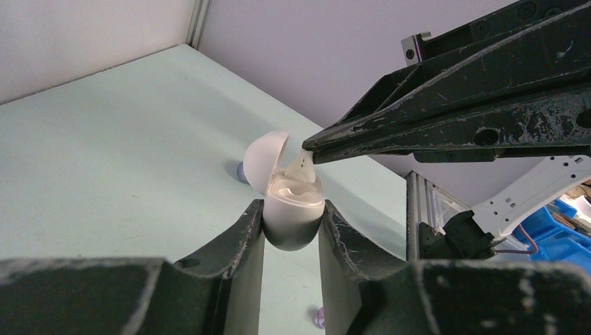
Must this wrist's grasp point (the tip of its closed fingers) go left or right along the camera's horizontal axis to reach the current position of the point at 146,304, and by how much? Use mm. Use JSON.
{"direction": "left", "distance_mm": 17}

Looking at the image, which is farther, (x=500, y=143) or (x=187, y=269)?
(x=500, y=143)

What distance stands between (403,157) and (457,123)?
76.7cm

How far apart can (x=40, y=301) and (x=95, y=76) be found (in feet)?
2.175

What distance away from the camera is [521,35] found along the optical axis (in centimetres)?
11.3

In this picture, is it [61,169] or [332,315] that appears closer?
[332,315]

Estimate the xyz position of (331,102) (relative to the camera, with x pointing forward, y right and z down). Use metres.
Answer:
(0.834, 0.094, -0.180)

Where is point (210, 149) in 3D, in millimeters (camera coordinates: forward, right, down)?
(564, -163, -34)

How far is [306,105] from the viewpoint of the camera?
858 millimetres

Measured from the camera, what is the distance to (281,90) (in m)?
0.854

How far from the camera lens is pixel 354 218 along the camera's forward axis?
618 millimetres

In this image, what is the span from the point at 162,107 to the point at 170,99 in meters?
0.035

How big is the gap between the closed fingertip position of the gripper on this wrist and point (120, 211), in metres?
0.352

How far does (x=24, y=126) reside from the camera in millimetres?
425

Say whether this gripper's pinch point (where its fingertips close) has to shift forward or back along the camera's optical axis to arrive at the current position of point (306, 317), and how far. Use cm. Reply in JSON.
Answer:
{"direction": "forward", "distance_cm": 27.1}

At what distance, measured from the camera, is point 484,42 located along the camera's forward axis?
5.33 inches

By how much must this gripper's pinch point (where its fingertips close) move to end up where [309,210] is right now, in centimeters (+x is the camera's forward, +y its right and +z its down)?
(-3.5, 0.6, -0.3)

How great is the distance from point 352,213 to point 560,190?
0.335 m

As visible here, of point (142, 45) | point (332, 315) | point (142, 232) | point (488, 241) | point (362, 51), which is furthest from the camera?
point (362, 51)

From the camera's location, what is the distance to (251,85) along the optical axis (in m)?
0.805

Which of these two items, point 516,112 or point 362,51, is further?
point 362,51

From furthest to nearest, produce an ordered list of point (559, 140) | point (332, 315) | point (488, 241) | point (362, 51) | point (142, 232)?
point (362, 51) > point (488, 241) > point (142, 232) > point (559, 140) > point (332, 315)

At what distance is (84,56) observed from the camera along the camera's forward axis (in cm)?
53.3

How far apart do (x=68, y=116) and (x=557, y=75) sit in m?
0.587

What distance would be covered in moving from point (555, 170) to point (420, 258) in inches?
11.16

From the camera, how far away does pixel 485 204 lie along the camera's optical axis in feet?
1.679

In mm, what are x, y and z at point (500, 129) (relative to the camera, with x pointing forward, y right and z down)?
(125, 85, -16)
